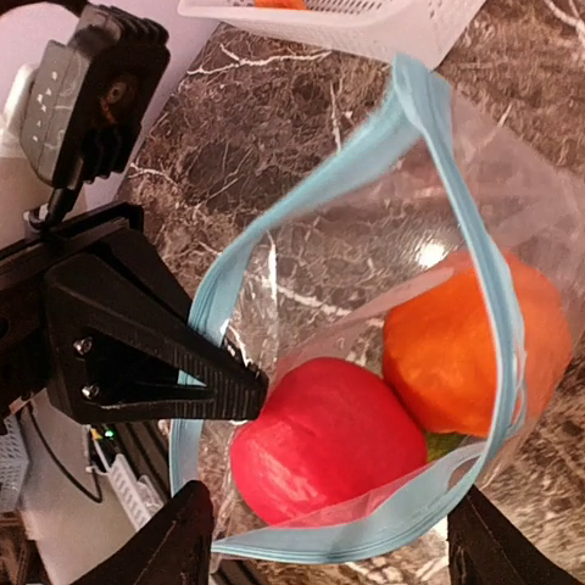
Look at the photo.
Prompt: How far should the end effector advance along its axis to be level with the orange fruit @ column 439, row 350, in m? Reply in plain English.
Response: Along where the gripper points, the separation between its tips and the orange fruit @ column 439, row 350 is 0.062 m.

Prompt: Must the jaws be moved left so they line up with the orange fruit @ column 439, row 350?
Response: no

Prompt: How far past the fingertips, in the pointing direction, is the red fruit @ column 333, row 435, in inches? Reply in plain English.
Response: The axial distance from the jaws to the red fruit @ column 333, row 435 is 1.6 in.

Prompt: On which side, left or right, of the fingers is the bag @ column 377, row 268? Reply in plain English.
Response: Relative to the gripper, the bag @ column 377, row 268 is on the right.

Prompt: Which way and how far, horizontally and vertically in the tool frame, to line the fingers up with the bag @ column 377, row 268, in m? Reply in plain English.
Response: The in-plane displacement from the gripper axis to the bag @ column 377, row 268 amounts to 0.032 m right and 0.022 m down.

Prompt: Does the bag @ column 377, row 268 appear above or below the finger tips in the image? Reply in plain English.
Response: In the image, the bag @ column 377, row 268 is above the finger tips.

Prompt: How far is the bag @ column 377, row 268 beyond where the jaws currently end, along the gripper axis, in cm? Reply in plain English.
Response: The approach depth from the fingertips to the bag @ column 377, row 268 is about 20.7 cm.

